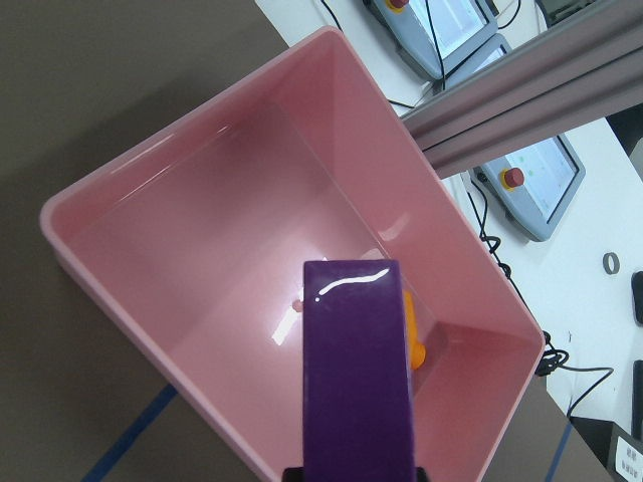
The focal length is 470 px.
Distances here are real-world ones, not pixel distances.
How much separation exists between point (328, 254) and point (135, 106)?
19.7cm

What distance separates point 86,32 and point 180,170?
119mm

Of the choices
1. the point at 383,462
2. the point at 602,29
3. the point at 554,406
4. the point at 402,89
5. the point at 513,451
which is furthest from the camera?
the point at 402,89

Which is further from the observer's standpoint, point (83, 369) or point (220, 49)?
point (220, 49)

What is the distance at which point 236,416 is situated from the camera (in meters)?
0.351

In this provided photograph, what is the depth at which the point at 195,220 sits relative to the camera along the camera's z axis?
0.360 metres

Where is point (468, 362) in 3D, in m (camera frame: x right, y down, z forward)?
(0.139, 0.112, 0.443)

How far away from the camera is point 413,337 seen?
41.8cm

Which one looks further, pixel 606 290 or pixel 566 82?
pixel 606 290

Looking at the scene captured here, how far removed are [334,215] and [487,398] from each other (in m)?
0.206

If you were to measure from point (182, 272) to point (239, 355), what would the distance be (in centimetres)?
7.8

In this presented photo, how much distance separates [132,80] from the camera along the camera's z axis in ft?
1.159

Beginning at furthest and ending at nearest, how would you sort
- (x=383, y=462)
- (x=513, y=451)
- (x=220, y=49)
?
(x=513, y=451)
(x=220, y=49)
(x=383, y=462)

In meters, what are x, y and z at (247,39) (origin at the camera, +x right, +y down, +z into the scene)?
(-0.066, -0.182, 0.416)

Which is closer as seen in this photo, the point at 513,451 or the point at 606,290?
the point at 513,451

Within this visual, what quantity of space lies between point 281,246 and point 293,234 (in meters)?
0.017

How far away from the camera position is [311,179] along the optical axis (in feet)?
1.396

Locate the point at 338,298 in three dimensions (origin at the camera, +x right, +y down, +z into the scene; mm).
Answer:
(4, 15, 130)

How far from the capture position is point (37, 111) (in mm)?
314

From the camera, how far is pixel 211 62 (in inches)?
15.45

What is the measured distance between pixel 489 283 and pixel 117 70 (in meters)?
0.344

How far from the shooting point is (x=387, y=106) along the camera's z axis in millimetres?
353

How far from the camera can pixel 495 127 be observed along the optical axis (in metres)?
0.339
